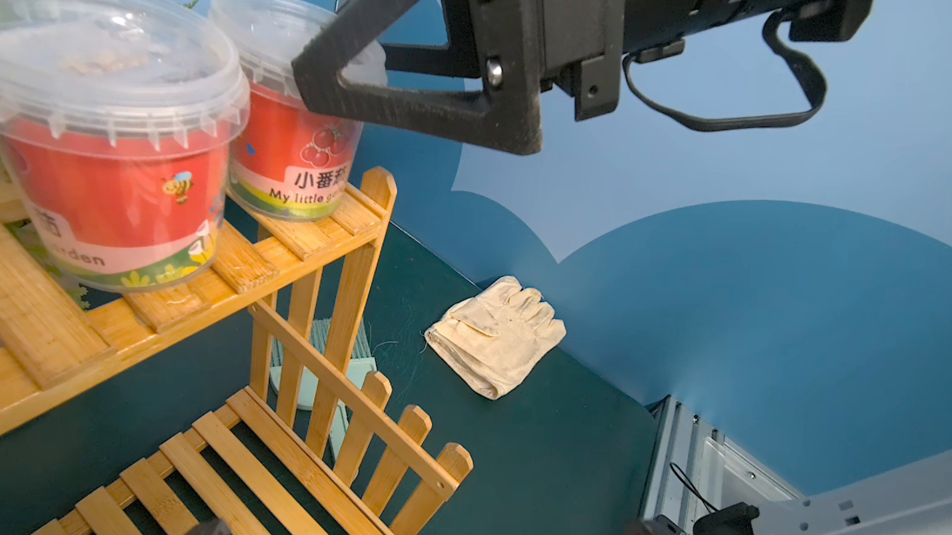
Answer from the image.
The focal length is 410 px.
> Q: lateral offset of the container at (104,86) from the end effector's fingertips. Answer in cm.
left 7.9 centimeters
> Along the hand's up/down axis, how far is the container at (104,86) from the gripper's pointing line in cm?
up 8.5 centimeters
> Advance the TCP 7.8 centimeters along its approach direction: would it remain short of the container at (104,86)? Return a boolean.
false
